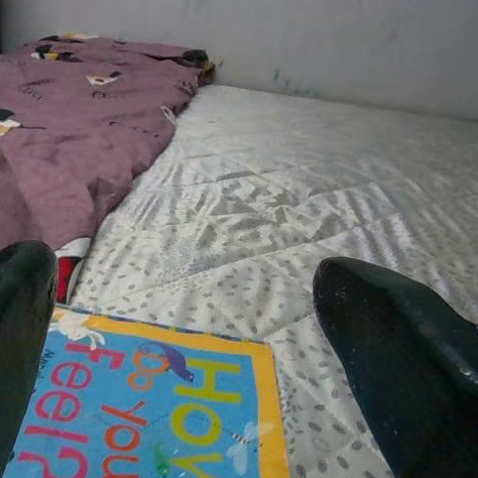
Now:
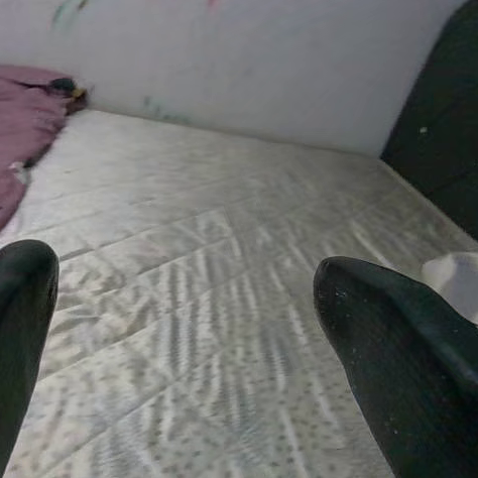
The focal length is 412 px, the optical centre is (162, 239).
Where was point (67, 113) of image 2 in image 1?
[197, 83]
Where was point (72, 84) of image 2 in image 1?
[204, 54]
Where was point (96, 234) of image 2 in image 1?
[255, 163]
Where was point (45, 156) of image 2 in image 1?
[185, 112]
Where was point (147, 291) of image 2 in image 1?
[326, 208]
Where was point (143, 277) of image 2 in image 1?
[317, 198]
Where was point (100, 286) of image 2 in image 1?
[274, 199]
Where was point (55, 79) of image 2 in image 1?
[187, 51]
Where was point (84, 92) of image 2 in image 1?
[213, 66]
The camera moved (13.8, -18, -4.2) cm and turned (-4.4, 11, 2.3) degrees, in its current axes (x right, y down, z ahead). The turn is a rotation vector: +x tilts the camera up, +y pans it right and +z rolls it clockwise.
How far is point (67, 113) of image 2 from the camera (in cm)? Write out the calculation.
Same point in image 1: (197, 83)
Lens distortion: small
Corrected for the turn = (197, 83) rotated by (4.4, -11, -2.3) degrees = (110, 45)
Disparity in y = 45 − 113 = -68 px
Pixels from centre = 45 − 239 = -194 px
Depth = (focal length × move down − pixels from centre × move ahead) ÷ disparity = (412 × (-18) − (-194) × (-4.2)) ÷ (-68) = (-7416 − 814.8) ÷ (-68) = -8230.8 ÷ (-68) = 121.0 cm
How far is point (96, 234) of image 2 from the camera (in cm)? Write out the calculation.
Same point in image 1: (255, 163)
Lens distortion: small
Corrected for the turn = (255, 163) rotated by (4.4, -11, -2.3) degrees = (172, 130)
Disparity in y = 130 − 234 = -104 px
Pixels from centre = 130 − 239 = -109 px
Depth = (focal length × move down − pixels from centre × move ahead) ÷ disparity = (412 × (-18) − (-109) × (-4.2)) ÷ (-104) = (-7416 − 457.8) ÷ (-104) = -7873.8 ÷ (-104) = 75.7 cm
